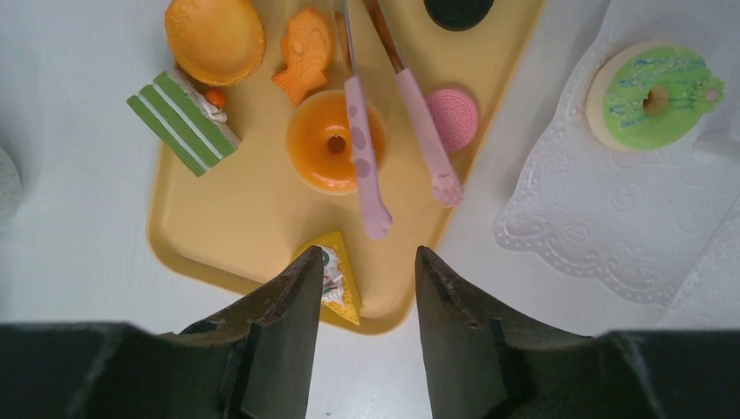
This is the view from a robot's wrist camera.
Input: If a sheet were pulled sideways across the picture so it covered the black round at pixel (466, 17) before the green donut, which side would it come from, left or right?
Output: left
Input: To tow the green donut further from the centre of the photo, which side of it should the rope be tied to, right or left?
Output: right
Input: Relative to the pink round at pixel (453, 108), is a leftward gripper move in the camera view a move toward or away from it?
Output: away from
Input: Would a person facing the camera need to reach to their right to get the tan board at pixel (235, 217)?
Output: yes
